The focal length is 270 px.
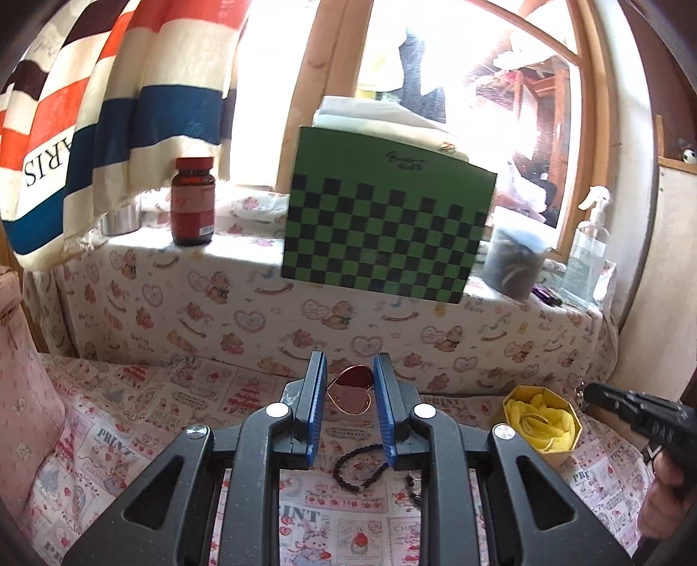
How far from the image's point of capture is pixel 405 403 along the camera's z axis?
0.084 m

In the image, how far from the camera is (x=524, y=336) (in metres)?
0.297

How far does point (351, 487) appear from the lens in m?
0.187

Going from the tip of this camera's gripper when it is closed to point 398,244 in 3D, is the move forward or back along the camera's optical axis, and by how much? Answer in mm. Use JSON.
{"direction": "forward", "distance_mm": 89}

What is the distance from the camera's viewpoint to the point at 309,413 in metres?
0.078

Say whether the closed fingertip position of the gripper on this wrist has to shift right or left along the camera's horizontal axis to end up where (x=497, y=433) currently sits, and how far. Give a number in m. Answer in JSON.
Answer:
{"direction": "right", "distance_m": 0.045}

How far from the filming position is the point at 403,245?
0.220 metres

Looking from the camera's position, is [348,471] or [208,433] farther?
[348,471]

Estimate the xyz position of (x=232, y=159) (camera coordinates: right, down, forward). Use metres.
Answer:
(-0.143, -0.165, 0.285)

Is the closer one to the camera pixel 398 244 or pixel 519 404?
pixel 398 244

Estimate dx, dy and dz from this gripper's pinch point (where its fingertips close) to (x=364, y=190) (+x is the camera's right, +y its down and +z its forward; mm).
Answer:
(14, -113, 69)

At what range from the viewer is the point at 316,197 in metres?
0.202

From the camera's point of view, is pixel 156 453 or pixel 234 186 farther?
pixel 234 186

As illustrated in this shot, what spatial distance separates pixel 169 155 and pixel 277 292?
19.3cm

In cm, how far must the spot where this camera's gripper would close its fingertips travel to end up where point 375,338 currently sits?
16.5

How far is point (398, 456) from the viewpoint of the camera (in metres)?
0.064

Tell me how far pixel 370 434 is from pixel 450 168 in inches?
10.34

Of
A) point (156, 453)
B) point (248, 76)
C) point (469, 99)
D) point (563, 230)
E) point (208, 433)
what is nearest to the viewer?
point (208, 433)

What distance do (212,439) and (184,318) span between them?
0.264m

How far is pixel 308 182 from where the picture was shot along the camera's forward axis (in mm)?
196

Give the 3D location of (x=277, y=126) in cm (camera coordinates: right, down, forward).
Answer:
(-11.1, -26.2, 35.8)

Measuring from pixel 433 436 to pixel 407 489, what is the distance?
0.191 m

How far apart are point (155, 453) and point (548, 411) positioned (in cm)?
44.9

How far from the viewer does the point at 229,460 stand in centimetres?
6.2

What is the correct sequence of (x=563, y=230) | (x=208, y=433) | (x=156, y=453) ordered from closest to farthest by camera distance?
(x=208, y=433) < (x=156, y=453) < (x=563, y=230)

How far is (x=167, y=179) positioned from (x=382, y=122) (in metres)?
0.232

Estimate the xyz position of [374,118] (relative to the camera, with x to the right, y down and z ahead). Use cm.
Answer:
(2.6, -15.7, 20.7)
